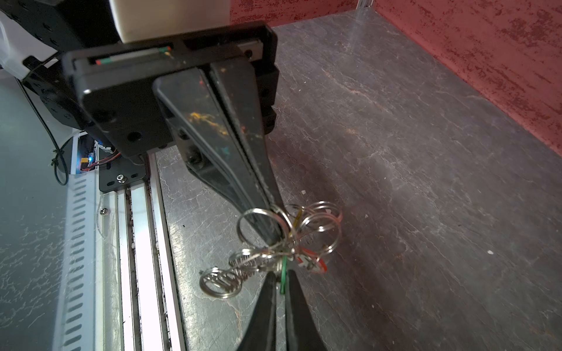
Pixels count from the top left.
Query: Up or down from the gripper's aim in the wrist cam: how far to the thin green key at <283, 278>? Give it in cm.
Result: up: 0.7
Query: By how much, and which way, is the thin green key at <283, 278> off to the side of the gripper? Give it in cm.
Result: right: 0.4
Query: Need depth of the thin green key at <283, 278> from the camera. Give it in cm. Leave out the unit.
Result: 8.8
